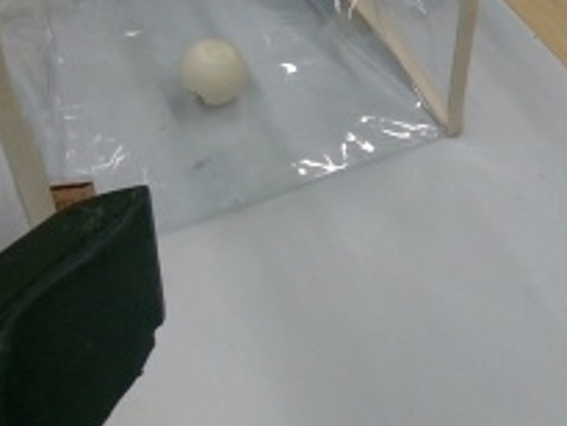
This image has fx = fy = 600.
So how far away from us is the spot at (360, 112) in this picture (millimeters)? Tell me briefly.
Along the camera's viewing axis, the spot at (360, 112) is 391 millimeters out.
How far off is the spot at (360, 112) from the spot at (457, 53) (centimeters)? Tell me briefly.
Measured in 3D, the distance from the spot at (457, 53) to the spot at (360, 112) is 8.0 centimeters.
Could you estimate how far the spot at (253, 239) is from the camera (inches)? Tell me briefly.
The estimated depth of the spot at (253, 239) from the camera is 13.3 inches.
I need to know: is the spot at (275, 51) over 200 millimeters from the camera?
yep
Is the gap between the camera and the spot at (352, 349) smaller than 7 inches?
nope
